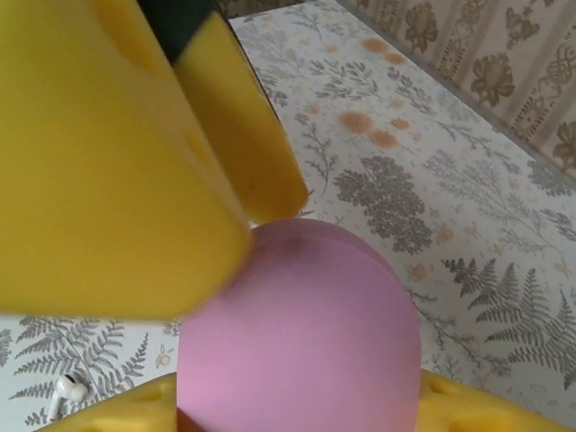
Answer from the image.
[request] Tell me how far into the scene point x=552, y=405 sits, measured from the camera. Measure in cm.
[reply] 34.0 cm
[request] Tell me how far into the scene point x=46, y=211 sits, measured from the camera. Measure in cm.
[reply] 4.1 cm
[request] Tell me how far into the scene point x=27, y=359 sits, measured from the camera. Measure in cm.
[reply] 32.9 cm
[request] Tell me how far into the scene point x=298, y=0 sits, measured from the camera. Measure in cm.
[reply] 79.7 cm
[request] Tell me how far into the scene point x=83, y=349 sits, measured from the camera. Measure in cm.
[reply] 33.8 cm
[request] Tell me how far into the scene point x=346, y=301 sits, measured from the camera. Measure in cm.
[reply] 6.7 cm
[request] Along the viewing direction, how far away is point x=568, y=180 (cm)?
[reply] 51.1 cm
